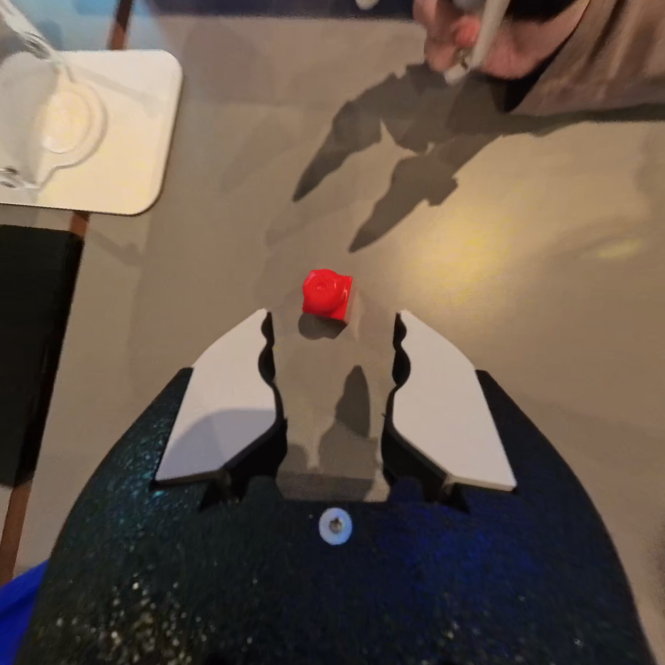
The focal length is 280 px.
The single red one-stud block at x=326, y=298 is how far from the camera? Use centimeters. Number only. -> 18.0
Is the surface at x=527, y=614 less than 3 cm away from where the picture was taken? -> no
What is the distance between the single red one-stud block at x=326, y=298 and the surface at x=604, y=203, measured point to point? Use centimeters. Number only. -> 22.5
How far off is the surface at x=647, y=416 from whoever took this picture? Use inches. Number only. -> 7.7
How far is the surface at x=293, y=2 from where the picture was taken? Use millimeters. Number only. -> 264
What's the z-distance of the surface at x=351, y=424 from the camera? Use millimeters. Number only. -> 227
